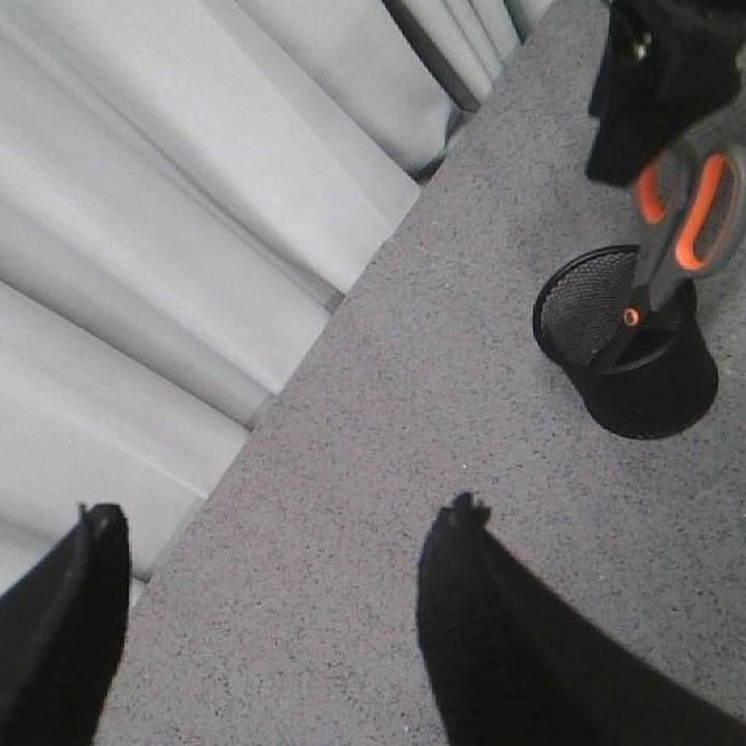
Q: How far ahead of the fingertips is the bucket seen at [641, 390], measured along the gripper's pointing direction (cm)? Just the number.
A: 30.3
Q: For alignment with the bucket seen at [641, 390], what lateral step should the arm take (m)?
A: right: 0.212
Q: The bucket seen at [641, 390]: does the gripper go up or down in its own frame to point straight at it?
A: down
